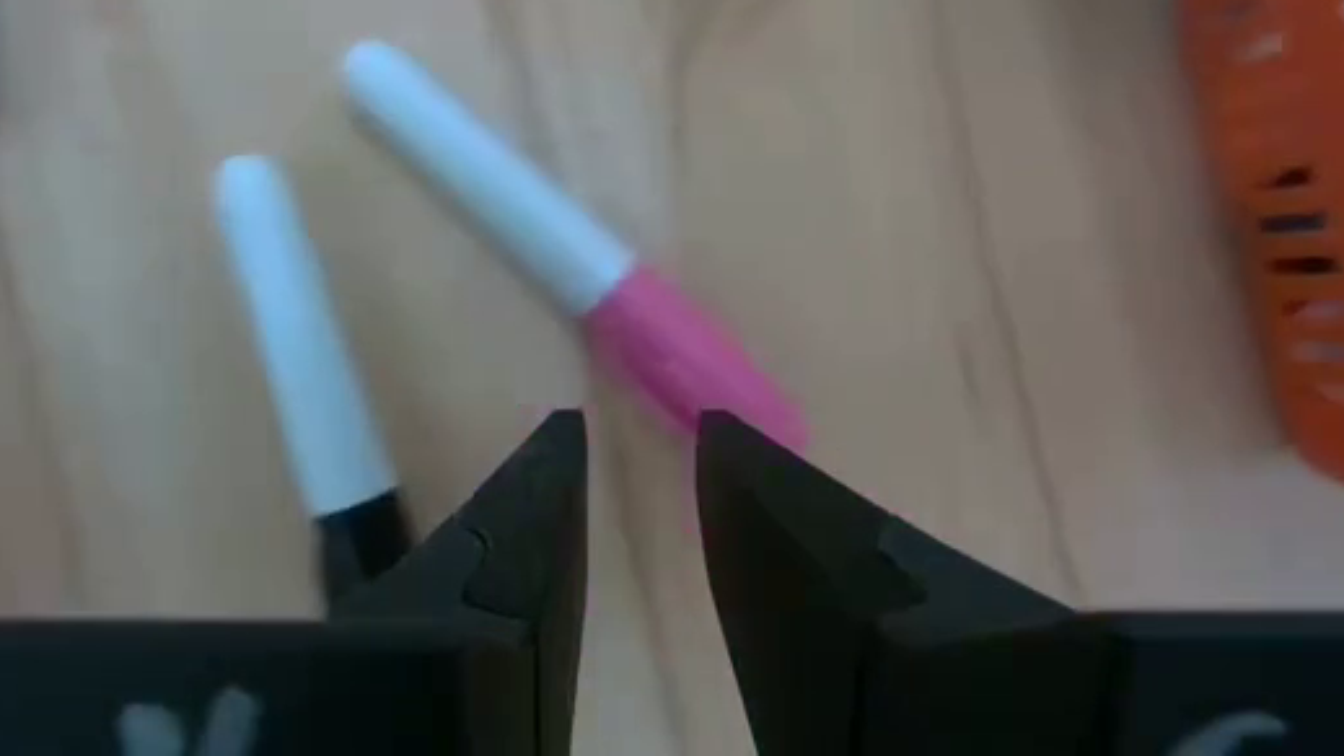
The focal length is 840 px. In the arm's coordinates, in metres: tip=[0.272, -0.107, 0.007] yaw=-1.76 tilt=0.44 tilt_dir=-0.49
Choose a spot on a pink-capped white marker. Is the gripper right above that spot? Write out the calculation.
Pink-capped white marker: at (651, 332)
Going straight down, the gripper lands at: (609, 423)
Offset right in the image ≈ 0.005 m
Offset up in the image ≈ 0.013 m
Image right, in the arm's axes = (cos(yaw), sin(yaw)) = (cos(-1.76), sin(-1.76)) = (-0.188, -0.982)
Image up, in the arm's axes = (-sin(yaw), cos(yaw)) = (0.982, -0.188)
Move = offset right × image right + offset up × image up = 0.005 × (-0.188, -0.982) + 0.013 × (0.982, -0.188) = (0.012, -0.007) m
New position = tip + move = (0.272, -0.107) + (0.012, -0.007) = (0.284, -0.114) m
Distance to move = √(0.012² + (-0.007)²) = 0.014 m
Lined up (within 0.02 m)? 0.014 < 0.02, so yes
